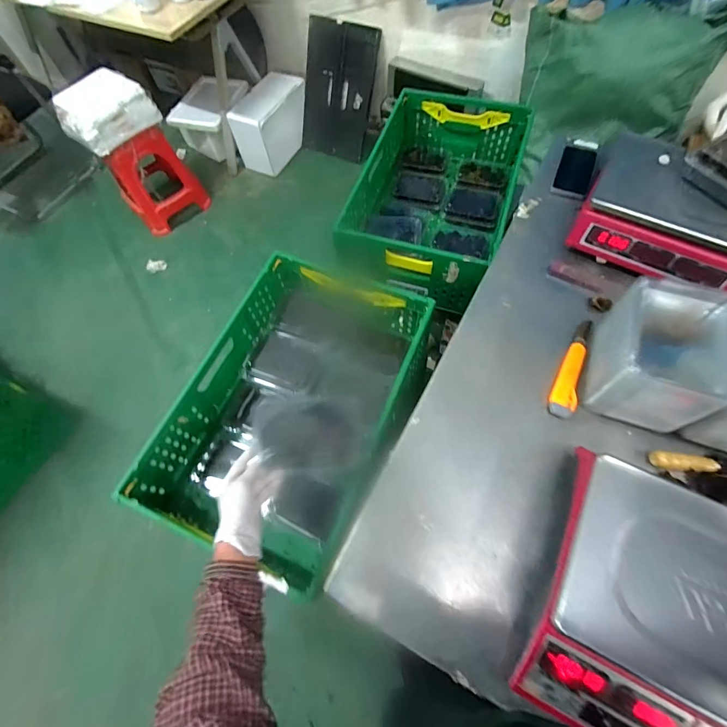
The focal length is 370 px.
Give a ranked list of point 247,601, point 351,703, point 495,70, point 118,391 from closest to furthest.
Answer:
point 247,601
point 351,703
point 118,391
point 495,70

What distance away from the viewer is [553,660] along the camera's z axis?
1.440ft

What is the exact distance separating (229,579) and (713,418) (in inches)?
26.81

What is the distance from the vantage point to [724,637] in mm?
407

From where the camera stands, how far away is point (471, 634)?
0.505 meters

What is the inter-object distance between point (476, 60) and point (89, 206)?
2.145 metres

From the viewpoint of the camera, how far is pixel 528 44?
157.9 centimetres

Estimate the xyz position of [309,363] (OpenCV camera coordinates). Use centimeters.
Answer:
(-12.7, -0.1, 86.4)

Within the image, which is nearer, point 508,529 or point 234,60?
point 508,529

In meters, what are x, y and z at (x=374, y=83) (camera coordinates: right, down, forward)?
(0.061, -1.523, 1.998)

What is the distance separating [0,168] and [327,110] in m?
1.632

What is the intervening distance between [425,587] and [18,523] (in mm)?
1500

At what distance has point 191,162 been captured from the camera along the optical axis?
6.954ft

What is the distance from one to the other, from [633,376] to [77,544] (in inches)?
67.89

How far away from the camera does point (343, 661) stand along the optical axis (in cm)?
120.7

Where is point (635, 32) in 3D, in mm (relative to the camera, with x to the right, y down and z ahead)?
(1041, -1266, 1406)

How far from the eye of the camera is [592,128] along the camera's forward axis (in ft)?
5.159

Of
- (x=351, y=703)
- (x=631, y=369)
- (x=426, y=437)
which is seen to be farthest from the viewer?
(x=351, y=703)

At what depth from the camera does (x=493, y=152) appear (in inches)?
48.78

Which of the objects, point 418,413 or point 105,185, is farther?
point 105,185

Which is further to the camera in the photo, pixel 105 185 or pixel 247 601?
pixel 105 185

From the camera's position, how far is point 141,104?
1.565 metres

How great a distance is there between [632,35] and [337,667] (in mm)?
2524
